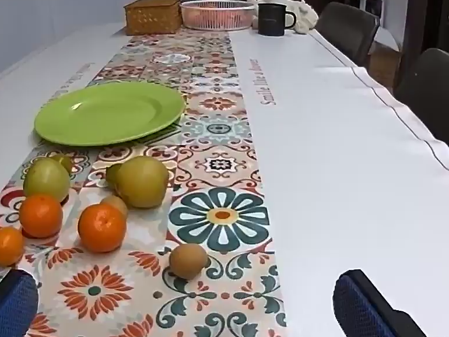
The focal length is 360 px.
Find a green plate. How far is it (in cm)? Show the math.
Pixel: (114, 112)
Edge pixels: (34, 126), (185, 101)
Size in the image = √((185 - 34)² + (126 - 101)²) = 153 px
True size ≈ 21.8 cm
Distance = focal length × true size / size in the image = 360 × 21.8 / 153 = 51.3 cm
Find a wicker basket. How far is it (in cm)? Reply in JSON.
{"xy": [150, 14], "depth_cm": 102.3}
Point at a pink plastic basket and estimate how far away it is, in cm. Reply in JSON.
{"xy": [198, 14], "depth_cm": 106.6}
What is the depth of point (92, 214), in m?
0.280
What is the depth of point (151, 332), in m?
0.224
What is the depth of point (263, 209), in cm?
33.2
